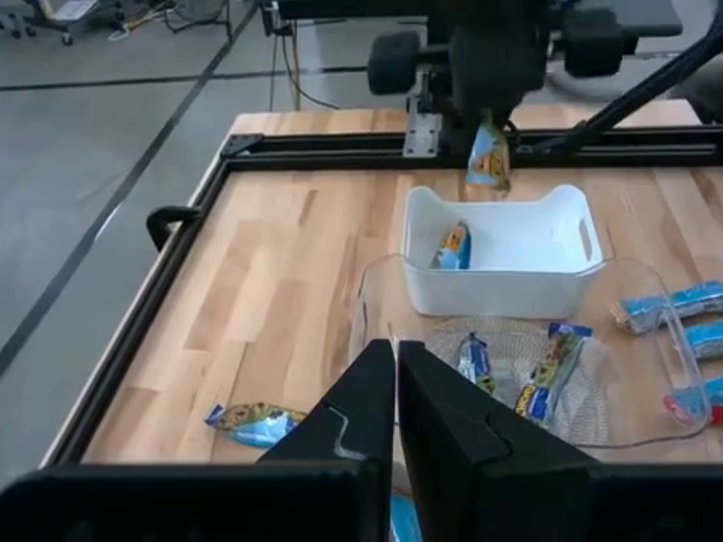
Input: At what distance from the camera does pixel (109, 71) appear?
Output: Approx. 3.299 m.
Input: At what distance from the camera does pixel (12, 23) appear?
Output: Approx. 3.989 m.
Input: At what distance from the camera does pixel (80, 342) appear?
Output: Approx. 1.687 m.
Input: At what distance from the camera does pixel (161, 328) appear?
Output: Approx. 0.572 m.
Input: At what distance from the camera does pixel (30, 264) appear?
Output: Approx. 2.011 m.
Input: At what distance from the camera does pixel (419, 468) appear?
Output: Approx. 0.081 m.
